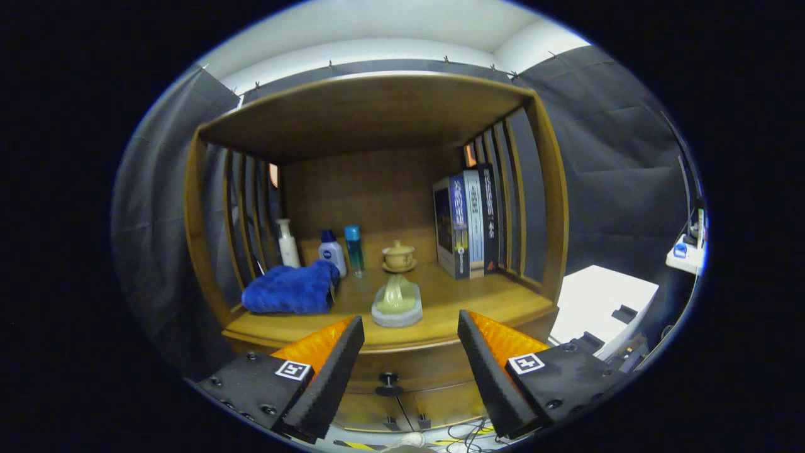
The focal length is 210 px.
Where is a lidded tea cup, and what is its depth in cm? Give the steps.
Location: (399, 257)
Edges: (382, 256), (413, 256)
Span in pixels = 413 - 382 = 31 px
Actual span ~ 7.7 cm
Depth = focal length * actual span / span in pixels = 210 * 7.7 / 31 = 52.2 cm
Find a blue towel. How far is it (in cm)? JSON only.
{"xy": [290, 290], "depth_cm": 28.3}
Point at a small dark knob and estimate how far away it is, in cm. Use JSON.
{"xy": [388, 379], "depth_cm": 21.5}
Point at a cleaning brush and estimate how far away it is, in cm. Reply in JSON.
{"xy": [396, 302], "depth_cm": 26.9}
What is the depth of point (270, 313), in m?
0.284
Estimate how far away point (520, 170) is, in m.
0.311
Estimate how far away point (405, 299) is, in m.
0.282
